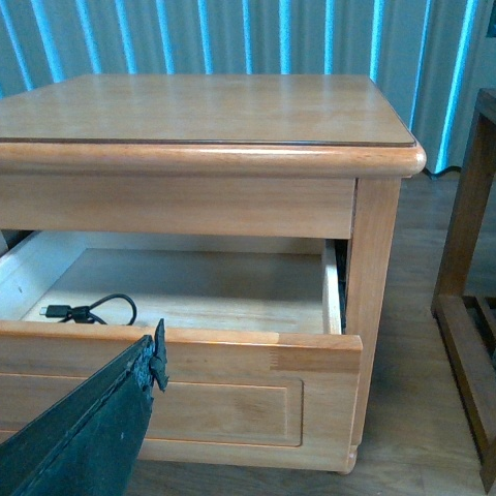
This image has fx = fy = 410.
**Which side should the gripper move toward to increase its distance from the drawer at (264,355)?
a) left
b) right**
b)

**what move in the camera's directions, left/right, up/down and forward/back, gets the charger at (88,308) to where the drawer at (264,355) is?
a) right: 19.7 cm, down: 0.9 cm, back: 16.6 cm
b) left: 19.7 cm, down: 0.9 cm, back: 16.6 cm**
a)

